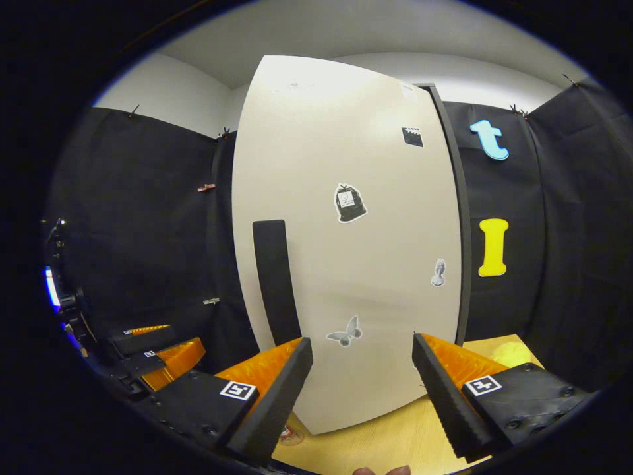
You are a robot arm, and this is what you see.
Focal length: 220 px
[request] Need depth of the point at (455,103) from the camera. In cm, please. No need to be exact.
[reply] Somewhere near 36 cm.
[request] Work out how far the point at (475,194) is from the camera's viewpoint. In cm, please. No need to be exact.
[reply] Somewhere near 35 cm.
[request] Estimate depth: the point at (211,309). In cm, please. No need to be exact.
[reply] Around 54 cm.
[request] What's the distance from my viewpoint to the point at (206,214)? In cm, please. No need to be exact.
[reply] 60 cm.
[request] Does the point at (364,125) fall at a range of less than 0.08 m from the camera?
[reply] No
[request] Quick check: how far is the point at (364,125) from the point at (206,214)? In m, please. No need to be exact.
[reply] Roughly 0.60 m in a straight line.
